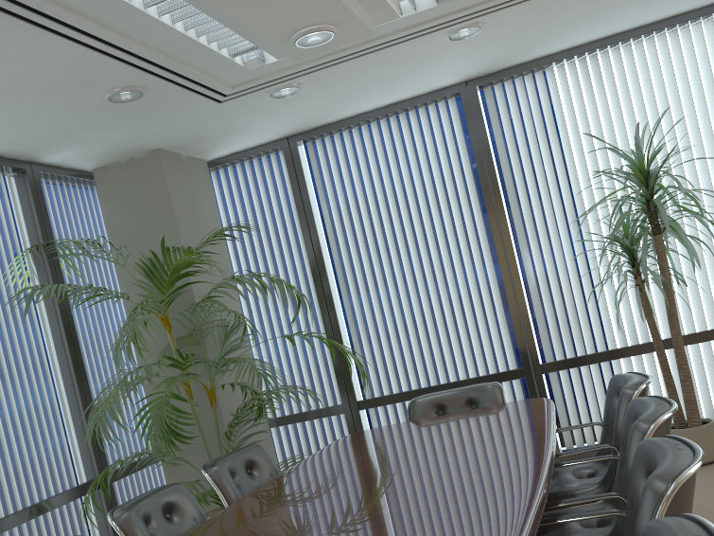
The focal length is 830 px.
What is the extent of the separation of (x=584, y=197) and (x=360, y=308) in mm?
1991

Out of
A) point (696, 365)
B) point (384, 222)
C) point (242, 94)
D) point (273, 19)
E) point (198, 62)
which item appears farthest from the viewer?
point (384, 222)

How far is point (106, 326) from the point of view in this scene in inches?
257

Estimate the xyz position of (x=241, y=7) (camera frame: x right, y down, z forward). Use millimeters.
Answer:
(-494, -1109, 3663)

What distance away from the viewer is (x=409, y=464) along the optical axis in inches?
147

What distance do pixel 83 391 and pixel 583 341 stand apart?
376 centimetres

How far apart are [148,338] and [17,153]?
65.1 inches

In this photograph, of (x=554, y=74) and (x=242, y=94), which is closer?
(x=242, y=94)

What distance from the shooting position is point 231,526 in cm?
329

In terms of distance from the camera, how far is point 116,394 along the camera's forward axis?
15.9 ft

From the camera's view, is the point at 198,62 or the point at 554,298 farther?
the point at 554,298

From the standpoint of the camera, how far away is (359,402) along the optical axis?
6.85 m

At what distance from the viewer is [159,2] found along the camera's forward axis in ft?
12.8

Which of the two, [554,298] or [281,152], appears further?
[281,152]

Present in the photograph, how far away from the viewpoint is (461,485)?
308 cm

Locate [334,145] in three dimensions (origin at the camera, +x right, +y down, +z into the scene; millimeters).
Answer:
(-190, -1012, 7038)

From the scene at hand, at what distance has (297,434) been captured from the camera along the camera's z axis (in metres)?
7.15

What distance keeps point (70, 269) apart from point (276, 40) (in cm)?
288

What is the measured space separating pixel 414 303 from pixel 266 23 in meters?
3.34

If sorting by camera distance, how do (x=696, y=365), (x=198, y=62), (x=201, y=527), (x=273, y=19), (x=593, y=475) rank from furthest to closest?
(x=696, y=365), (x=198, y=62), (x=593, y=475), (x=273, y=19), (x=201, y=527)

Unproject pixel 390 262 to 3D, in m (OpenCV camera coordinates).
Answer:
(0.27, -0.04, 6.91)

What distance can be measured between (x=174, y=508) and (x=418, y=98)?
3915 millimetres

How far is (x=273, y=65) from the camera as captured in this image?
5.12 m
